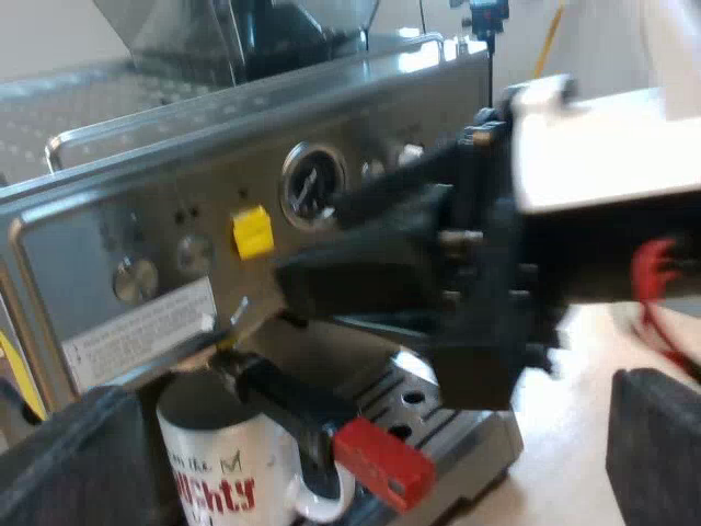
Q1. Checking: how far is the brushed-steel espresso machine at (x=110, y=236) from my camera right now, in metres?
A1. 0.269 m

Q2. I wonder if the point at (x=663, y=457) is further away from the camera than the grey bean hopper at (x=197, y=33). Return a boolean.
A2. false

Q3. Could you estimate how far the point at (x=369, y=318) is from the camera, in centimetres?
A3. 22.7 cm

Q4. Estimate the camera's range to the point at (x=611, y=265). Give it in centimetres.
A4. 19.8 cm

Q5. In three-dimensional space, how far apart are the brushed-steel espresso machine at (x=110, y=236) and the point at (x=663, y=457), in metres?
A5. 0.227 m

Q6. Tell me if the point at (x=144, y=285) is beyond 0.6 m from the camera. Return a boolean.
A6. false

